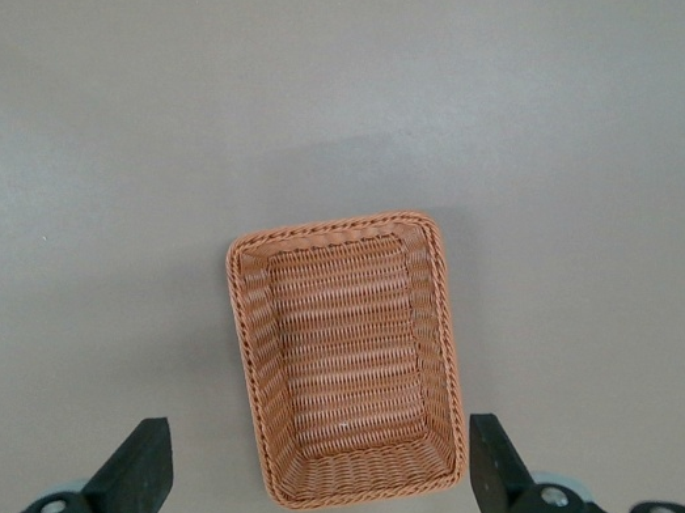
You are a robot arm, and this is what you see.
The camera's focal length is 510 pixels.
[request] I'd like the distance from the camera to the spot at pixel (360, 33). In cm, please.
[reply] 58.4 cm
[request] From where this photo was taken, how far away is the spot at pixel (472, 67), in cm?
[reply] 58.7 cm
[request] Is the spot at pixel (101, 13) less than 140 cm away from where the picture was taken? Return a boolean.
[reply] true
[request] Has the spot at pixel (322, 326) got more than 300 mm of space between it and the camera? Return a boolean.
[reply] true
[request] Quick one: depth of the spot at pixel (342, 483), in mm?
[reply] 595 mm
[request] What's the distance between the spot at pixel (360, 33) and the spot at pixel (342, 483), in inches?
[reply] 20.7 in
